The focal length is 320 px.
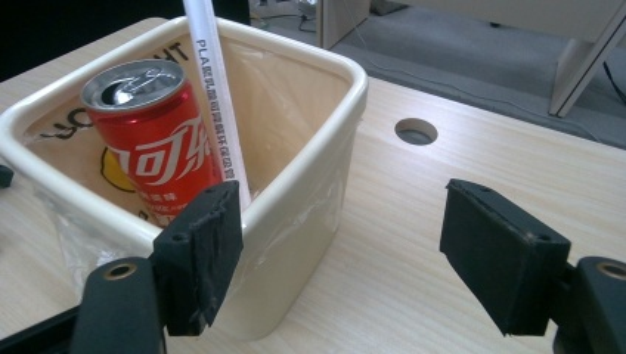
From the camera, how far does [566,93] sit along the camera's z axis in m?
1.342

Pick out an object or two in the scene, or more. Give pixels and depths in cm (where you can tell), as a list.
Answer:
- white tube (214, 89)
- red can (158, 148): 17.5 cm
- cream bin (310, 183): 15.7 cm

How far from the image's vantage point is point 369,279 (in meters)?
0.260

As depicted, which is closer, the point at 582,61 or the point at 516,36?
the point at 582,61

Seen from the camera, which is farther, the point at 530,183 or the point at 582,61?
the point at 582,61

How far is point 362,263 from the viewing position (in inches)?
10.61

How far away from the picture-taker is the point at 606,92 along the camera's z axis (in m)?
1.527

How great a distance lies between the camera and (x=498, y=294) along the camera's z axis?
0.074 m

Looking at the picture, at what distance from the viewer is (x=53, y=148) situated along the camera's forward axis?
185 millimetres

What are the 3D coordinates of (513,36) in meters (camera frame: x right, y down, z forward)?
(1.205, -0.846, 1.912)

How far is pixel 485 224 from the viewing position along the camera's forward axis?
7.8cm

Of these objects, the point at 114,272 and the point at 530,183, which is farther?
the point at 530,183

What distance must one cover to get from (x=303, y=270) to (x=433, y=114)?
0.275 meters

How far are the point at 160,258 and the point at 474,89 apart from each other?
1.752 meters

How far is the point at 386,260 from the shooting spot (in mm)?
271

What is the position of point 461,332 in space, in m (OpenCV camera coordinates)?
(0.109, 0.114, 0.233)

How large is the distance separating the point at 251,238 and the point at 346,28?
6.532ft

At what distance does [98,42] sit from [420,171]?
56.2 centimetres
